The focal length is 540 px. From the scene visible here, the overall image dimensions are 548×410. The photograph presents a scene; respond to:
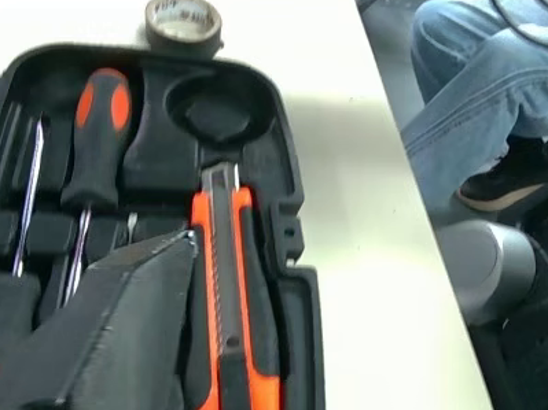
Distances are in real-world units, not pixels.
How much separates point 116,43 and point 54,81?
5.8 centimetres

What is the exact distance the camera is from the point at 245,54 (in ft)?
1.20

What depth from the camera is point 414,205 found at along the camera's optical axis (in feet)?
1.02

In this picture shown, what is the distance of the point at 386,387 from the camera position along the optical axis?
0.784 ft

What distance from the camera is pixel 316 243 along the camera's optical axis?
28.2cm

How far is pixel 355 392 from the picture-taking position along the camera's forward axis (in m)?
0.24

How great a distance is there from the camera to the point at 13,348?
0.20 m

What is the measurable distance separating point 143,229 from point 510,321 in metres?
0.30

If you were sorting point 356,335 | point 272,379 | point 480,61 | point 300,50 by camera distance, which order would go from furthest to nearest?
point 480,61, point 300,50, point 356,335, point 272,379

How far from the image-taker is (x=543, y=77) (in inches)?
35.09

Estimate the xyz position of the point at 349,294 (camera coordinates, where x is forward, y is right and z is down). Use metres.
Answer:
(0.266, 0.037, 0.044)

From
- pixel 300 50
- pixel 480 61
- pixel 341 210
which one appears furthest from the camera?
pixel 480 61

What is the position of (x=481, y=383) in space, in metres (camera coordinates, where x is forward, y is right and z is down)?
(0.247, 0.098, 0.085)

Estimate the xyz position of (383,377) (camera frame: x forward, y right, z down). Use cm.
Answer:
(24.1, 5.0, 7.9)

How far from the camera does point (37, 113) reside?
11.16 inches

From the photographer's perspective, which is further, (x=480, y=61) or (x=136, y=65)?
(x=480, y=61)

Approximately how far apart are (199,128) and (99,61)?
6.7cm

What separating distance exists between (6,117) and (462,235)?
13.58 inches

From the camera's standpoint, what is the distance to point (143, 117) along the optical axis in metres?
0.29

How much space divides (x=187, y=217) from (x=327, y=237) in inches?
2.85

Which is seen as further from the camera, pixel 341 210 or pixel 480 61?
pixel 480 61

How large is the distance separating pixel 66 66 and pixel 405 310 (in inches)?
8.62

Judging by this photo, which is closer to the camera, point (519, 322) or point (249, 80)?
point (249, 80)
